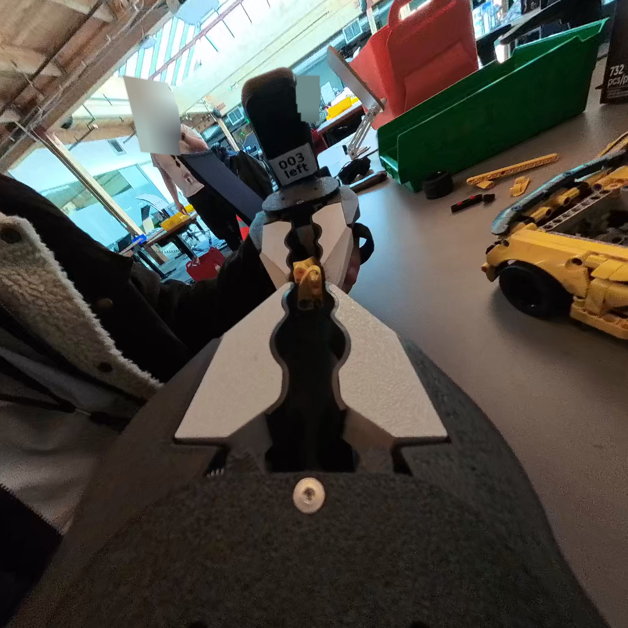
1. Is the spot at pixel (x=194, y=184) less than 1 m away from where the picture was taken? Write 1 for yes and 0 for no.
0
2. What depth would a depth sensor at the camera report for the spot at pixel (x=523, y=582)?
~0.040 m
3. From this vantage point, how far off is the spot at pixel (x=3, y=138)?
~4.292 m
